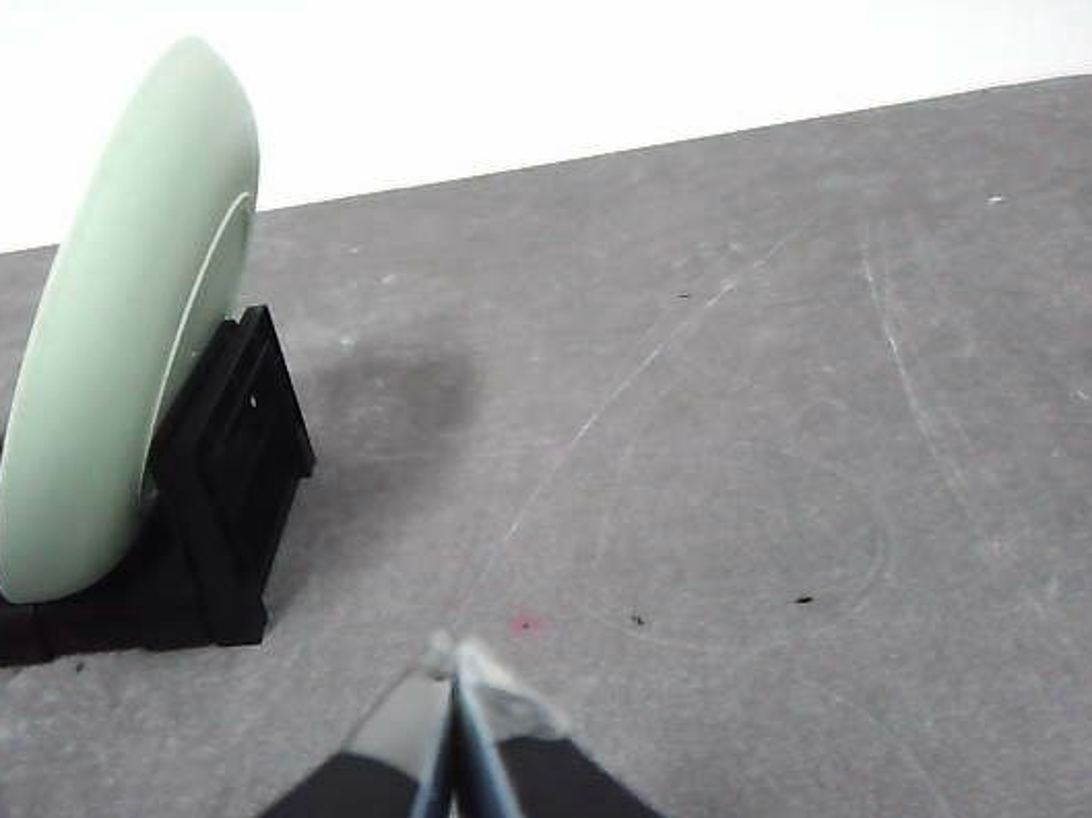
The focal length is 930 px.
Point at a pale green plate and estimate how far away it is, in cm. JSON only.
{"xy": [147, 263], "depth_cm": 24.6}
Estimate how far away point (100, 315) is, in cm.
23.7
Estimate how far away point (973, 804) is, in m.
0.232
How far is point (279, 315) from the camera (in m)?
0.572
